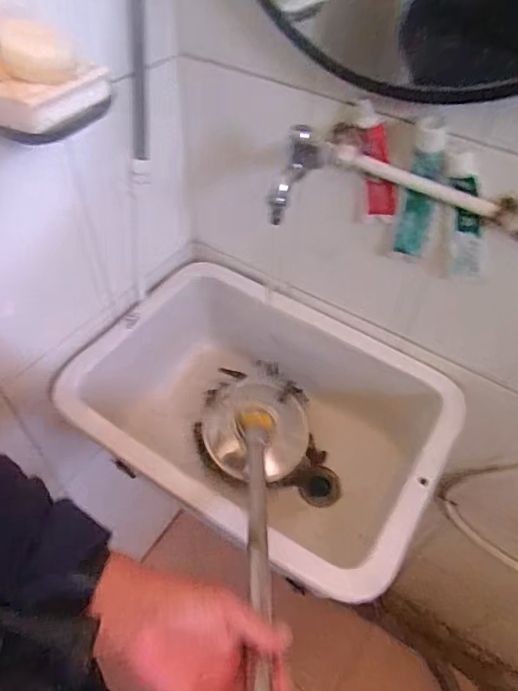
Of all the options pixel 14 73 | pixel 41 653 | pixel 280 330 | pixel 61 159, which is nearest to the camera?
pixel 41 653

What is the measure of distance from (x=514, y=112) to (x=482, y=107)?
2.8cm

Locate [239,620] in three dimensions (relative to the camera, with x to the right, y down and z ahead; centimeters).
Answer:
(-1.4, 20.6, 36.4)

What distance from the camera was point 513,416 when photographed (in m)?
0.695

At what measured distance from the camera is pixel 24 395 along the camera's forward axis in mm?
672

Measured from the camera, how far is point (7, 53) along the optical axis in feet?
1.370

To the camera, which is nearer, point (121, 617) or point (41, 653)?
point (41, 653)

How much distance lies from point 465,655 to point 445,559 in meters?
0.363

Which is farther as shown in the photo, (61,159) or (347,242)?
(347,242)

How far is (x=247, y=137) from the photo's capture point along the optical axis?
2.273 feet

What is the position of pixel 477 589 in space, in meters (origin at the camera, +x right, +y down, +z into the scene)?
(0.481, 0.538, 1.069)

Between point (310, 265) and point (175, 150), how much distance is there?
27.9 cm

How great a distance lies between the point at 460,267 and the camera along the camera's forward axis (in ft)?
1.972

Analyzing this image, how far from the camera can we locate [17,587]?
12.15 inches

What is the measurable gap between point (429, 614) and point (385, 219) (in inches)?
41.13

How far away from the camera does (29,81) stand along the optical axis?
42.6 cm

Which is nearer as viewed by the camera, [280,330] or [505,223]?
[505,223]

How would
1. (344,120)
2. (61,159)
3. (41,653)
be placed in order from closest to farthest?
(41,653) → (61,159) → (344,120)

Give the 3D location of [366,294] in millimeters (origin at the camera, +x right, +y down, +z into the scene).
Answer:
(160, -76, 718)

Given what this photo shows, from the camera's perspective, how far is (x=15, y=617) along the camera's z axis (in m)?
0.298

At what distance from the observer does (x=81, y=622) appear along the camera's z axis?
311 mm

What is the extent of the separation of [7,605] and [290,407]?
0.543 m

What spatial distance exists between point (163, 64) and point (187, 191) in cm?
21.4
